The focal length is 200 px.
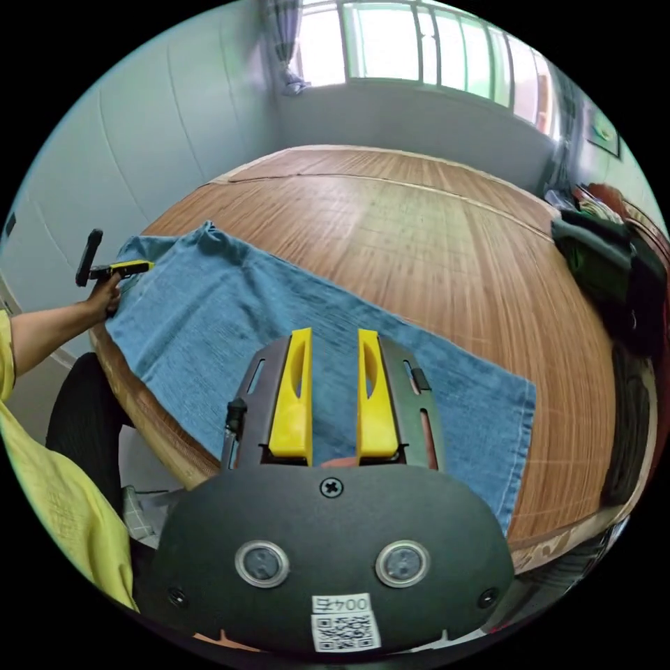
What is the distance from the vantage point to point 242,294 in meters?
0.261

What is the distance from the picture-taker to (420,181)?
47.2 cm

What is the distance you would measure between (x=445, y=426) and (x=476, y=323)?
0.487 feet

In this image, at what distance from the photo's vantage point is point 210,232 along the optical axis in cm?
34.5

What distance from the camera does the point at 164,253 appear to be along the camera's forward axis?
369mm

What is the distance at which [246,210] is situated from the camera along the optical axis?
1.374ft

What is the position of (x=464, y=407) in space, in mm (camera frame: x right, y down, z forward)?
(140, 73, 173)

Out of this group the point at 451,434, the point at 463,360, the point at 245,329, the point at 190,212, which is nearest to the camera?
the point at 451,434

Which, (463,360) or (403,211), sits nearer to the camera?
(463,360)

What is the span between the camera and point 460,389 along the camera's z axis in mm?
182

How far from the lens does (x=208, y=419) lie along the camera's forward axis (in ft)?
0.585

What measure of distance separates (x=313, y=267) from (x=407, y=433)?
269 millimetres

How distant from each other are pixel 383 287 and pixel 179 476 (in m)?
0.364

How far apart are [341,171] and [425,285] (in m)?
0.569

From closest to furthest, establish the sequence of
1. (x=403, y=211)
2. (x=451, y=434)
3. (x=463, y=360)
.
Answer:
1. (x=451, y=434)
2. (x=463, y=360)
3. (x=403, y=211)

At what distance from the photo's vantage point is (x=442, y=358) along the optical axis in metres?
0.198

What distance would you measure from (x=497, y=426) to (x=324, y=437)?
7.43 inches

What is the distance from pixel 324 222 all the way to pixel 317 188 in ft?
0.674

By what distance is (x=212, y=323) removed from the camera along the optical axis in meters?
0.242

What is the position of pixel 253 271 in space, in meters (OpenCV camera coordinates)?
(-0.121, -0.102, 0.277)

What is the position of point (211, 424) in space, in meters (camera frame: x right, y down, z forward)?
(-0.130, 0.092, 0.176)

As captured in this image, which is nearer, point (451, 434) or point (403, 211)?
point (451, 434)
